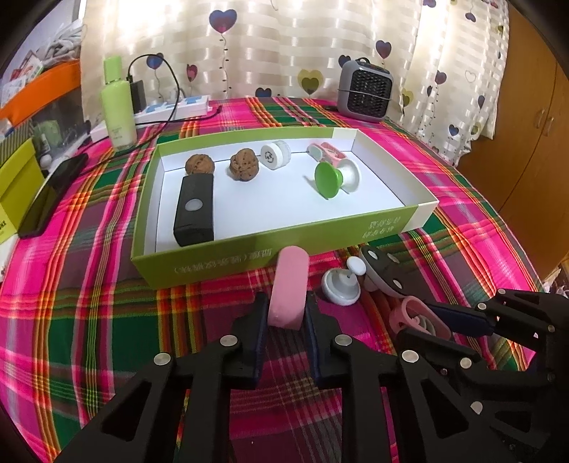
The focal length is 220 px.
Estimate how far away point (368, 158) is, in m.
0.239
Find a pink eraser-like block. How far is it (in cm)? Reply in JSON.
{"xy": [289, 285], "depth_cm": 11.0}
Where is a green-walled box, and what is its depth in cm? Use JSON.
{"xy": [228, 253], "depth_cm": 11.7}
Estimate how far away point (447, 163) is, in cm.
32.8
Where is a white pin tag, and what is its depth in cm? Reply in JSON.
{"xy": [340, 287], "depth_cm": 12.0}
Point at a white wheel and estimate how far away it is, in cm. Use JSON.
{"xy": [275, 154], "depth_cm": 19.8}
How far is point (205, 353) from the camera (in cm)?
6.9
